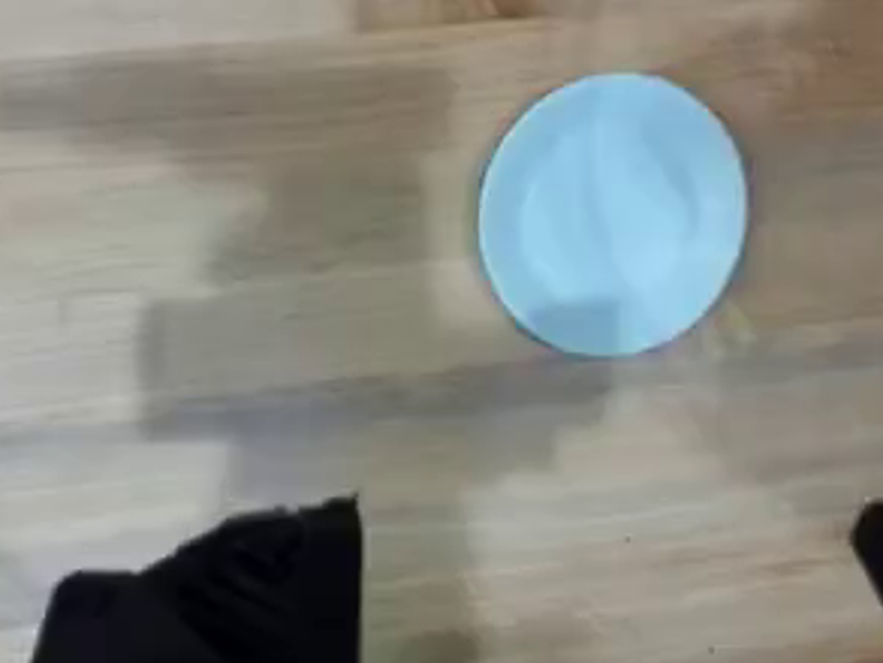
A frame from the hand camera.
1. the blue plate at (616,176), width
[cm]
11 cm
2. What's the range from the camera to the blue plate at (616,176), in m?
0.45 m
